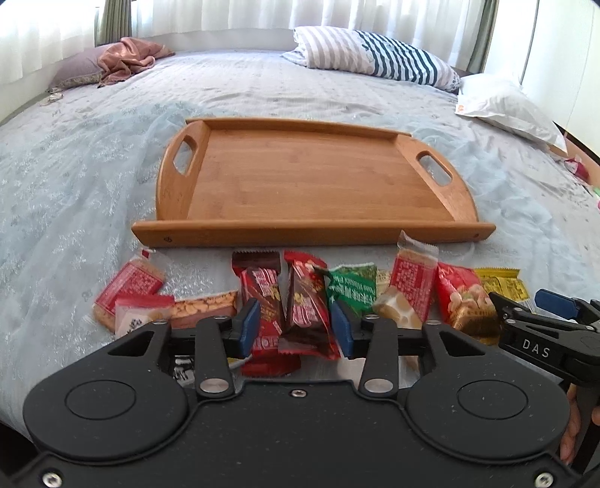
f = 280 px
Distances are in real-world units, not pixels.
Q1. Measure the straight-line distance from the point at (341,261) to the point at (273,61). Roughly is fine.
A1. I'd say 119 cm.

Q2. What's the z-distance of the point at (189,200) from the camera? Roughly is fine.
A2. About 27 cm from the camera.

Q3. Compute the depth of the point at (341,261) in camera coordinates. Roughly is fine.
A3. I'd say 24 cm.

Q4. Estimate the camera's range to the point at (321,187). Roughly is fine.
A4. I'd estimate 31 cm.

Q5. What's the distance to the point at (232,315) from the camera position? Roughly is fine.
A5. Its depth is about 17 cm.

Q6. What's the camera's distance to the point at (382,417)? Roughly is fine.
A6. I'd say 5 cm.

Q7. Compute the depth of the point at (273,61) in camera coordinates. Roughly is fine.
A7. Depth: 109 cm.

Q8. What's the as-the-crow-flies distance from the point at (189,200) to the point at (232,315)? Roughly is fine.
A8. Just about 14 cm.

